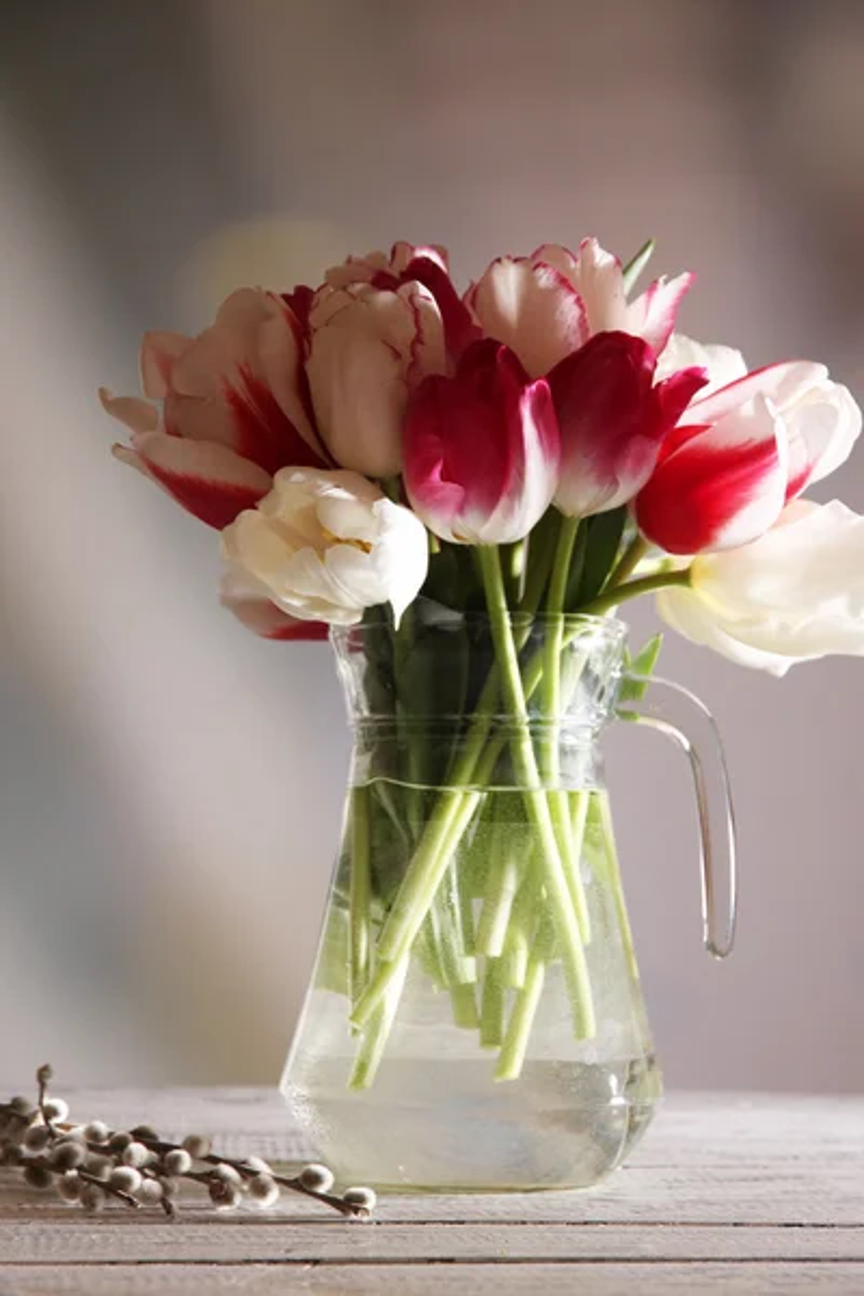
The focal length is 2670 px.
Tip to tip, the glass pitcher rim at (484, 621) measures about 9.8 centimetres.
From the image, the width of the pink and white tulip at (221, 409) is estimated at 7.1 centimetres.
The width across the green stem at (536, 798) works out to 0.7 centimetres.
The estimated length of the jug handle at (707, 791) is 9.9 centimetres.
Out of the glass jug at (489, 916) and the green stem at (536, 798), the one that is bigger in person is the glass jug.
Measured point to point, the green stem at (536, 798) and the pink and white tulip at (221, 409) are 16.7 centimetres apart.
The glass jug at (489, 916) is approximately 13.3 centimetres in width.
